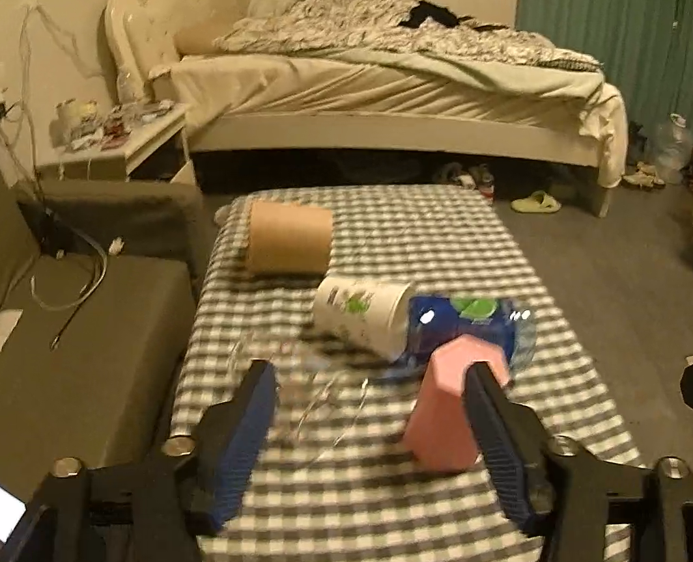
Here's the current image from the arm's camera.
Is the bed near (x=384, y=95) or is the checkered table near (x=384, y=505) the farther one from the camera? Return JSON.
Answer: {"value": "bed"}
Guess how far the brown paper cup near (x=290, y=239) is from the lens. Report lengths in inches. Roughly is fine. Return JSON.
Answer: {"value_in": 16}
what depth is the grey sofa near (x=26, y=343) at
Report lengths in inches. Roughly is fine. Return JSON.
Answer: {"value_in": 24}
Camera-to-nightstand near (x=124, y=141) range? Report lengths in inches. Roughly is fine. Return JSON.
Answer: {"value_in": 39}
Tell me the distance between the camera and the white printed cup near (x=361, y=317). Report lengths in inches. Roughly is fine. Return JSON.
Answer: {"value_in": 13}
Is the blue cup near (x=466, y=323) nearer to the camera than the pink faceted cup near (x=446, y=408), or the other way round? Return JSON.
Answer: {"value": "pink faceted cup"}
What's the spatial distance between the white printed cup near (x=361, y=317) and the brown paper cup near (x=290, y=239)? Report lengths in inches. Roughly is fine. Return JSON.
Answer: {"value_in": 5}
